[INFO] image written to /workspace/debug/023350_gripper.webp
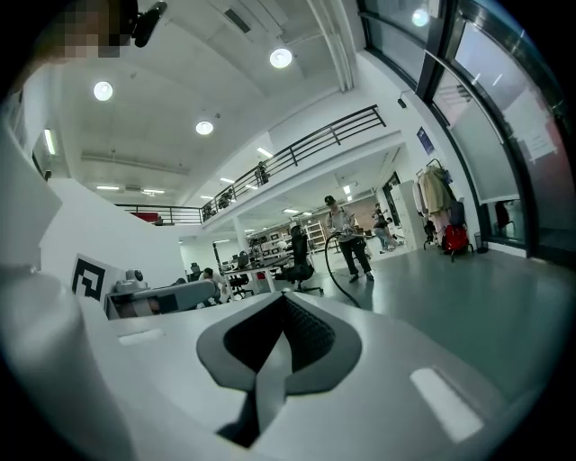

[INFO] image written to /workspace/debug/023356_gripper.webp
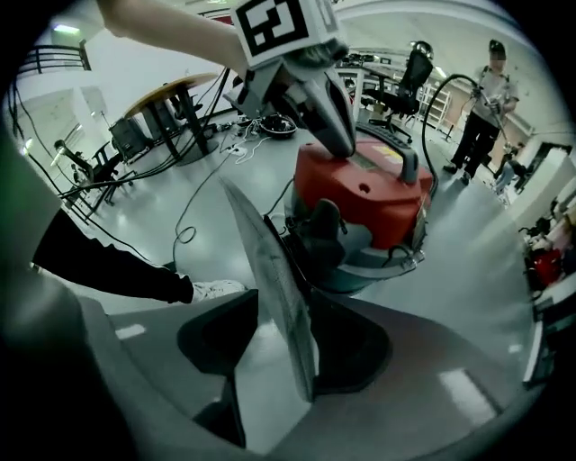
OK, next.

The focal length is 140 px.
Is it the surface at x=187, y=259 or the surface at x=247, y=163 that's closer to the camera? The surface at x=187, y=259
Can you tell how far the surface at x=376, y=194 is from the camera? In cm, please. 12 cm
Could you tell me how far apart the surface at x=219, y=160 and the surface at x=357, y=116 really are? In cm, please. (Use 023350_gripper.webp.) 539 cm
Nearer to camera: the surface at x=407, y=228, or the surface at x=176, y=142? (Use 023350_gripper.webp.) The surface at x=407, y=228
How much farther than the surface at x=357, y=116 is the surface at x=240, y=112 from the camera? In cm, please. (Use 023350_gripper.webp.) 100 cm
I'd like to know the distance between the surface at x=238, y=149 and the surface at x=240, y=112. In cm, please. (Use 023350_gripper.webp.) 139 cm
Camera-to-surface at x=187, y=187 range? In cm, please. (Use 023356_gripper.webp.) 89 cm
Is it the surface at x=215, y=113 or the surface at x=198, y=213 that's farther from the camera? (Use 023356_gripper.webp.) The surface at x=215, y=113
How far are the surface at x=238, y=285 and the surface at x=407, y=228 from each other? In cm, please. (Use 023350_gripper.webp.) 443 cm
